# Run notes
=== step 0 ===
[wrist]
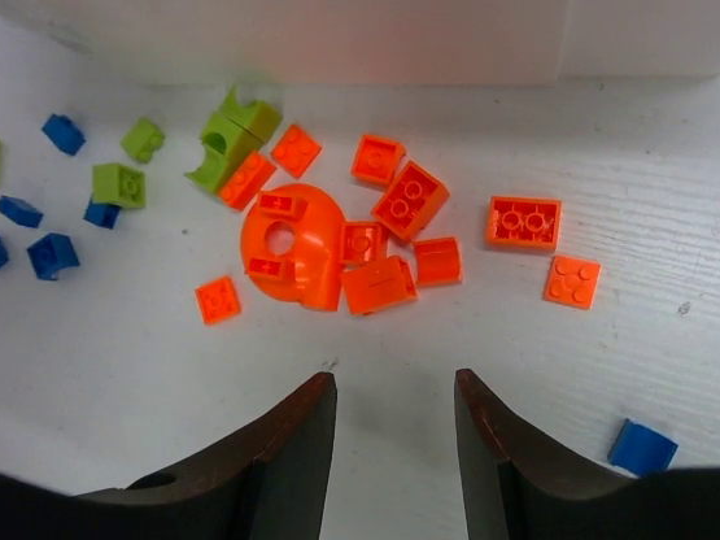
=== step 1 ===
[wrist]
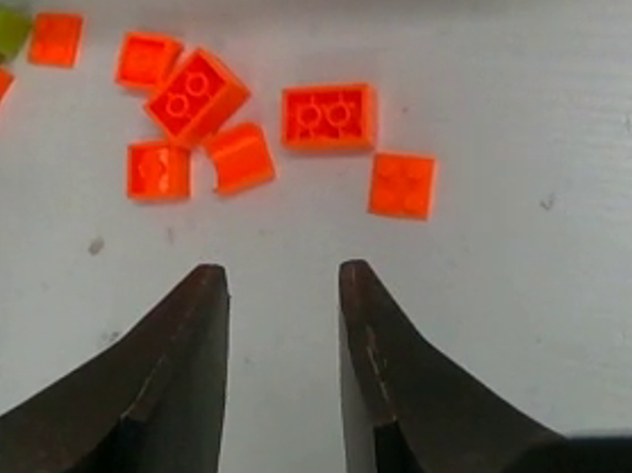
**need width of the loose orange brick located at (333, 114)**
The estimated width of the loose orange brick located at (333, 114) is 17 mm.

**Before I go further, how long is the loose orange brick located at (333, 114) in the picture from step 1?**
Taking its longest dimension, the loose orange brick located at (333, 114) in the picture from step 1 measures about 26 mm.

